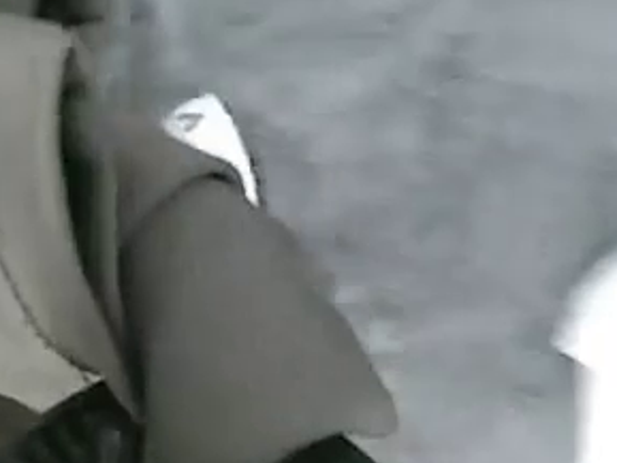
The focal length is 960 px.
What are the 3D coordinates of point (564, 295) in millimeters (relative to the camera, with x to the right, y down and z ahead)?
(58, 15, 221)

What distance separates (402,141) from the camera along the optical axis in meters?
0.205

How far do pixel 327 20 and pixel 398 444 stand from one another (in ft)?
0.346

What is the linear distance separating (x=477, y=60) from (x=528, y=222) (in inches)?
1.53

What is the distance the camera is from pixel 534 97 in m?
0.202

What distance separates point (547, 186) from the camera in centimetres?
21.0

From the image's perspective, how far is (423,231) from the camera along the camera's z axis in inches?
8.41

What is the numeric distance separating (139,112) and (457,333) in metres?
0.089

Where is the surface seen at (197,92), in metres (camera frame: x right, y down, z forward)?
(-0.023, -0.029, 0.199)

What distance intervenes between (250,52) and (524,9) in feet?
0.180

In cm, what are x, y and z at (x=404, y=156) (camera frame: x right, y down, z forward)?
(2.0, -1.6, 20.6)

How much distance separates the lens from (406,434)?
9.27 inches

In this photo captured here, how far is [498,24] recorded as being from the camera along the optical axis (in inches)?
7.70

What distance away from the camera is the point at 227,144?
0.201 metres

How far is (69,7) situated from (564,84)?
0.331ft

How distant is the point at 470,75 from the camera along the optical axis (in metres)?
0.200

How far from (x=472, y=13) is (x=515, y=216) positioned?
0.046 meters

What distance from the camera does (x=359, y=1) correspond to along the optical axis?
192 mm
